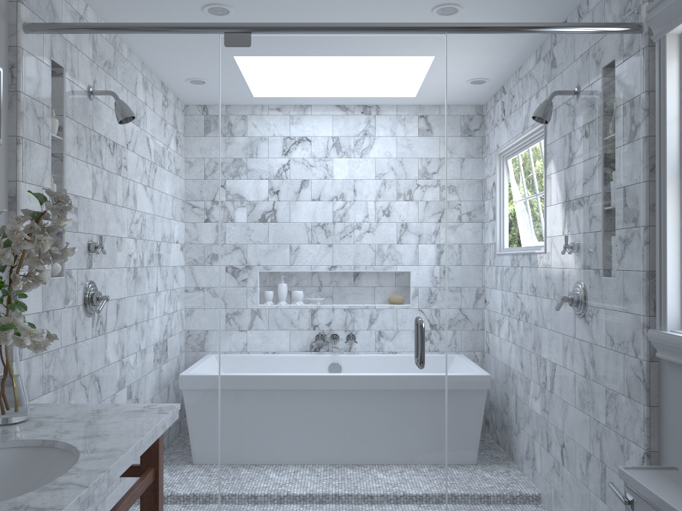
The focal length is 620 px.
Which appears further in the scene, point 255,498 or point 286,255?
point 286,255

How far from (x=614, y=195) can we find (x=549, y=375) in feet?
5.50

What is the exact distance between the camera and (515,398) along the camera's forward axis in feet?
18.1

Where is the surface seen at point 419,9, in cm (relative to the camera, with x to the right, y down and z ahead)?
(37, -115, 288)

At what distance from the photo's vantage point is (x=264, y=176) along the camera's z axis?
22.9 feet

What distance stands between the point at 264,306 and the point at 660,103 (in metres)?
4.69

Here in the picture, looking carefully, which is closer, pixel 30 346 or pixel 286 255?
pixel 30 346

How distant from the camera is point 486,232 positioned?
22.2 feet

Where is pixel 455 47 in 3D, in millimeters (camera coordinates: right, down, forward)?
(1232, -2230, 6621)

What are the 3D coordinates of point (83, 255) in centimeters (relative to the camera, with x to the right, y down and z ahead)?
(-220, 0, 524)

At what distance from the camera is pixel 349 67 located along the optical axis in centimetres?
736

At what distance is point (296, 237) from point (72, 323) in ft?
8.27

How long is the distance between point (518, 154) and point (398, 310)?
2150 millimetres

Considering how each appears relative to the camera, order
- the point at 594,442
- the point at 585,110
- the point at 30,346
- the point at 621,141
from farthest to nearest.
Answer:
1. the point at 585,110
2. the point at 621,141
3. the point at 594,442
4. the point at 30,346

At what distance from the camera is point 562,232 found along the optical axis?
5.58 m

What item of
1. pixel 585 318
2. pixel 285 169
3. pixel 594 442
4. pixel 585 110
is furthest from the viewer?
pixel 285 169

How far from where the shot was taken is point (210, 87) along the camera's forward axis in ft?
23.2

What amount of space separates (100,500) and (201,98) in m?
4.55

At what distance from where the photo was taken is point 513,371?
18.5 feet

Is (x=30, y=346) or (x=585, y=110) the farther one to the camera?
(x=585, y=110)

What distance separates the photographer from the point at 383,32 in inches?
88.7

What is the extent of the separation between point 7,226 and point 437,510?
386 centimetres

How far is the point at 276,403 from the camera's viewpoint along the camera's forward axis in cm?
523
